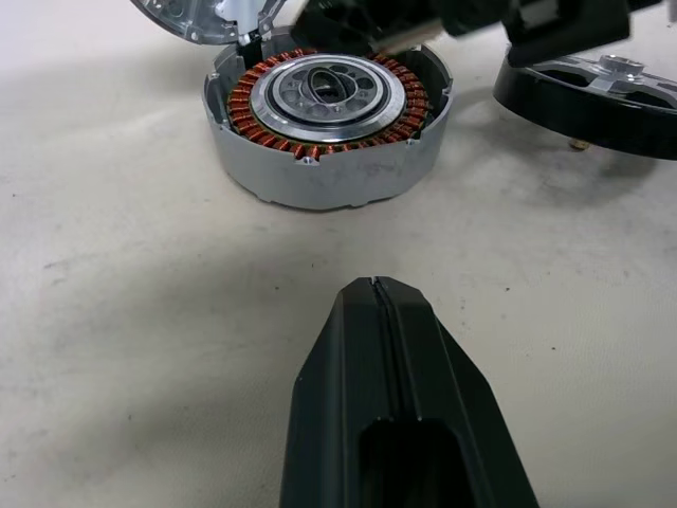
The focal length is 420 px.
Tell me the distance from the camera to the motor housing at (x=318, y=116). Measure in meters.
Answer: 0.151 meters, roughly.
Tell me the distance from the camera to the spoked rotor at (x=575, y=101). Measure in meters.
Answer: 0.142 meters, roughly.
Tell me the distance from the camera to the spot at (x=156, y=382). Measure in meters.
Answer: 0.115 meters, roughly.
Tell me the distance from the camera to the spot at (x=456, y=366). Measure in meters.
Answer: 0.068 meters, roughly.
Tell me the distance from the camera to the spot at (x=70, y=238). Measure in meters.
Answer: 0.145 meters, roughly.
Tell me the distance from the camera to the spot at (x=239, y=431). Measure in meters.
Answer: 0.107 meters, roughly.
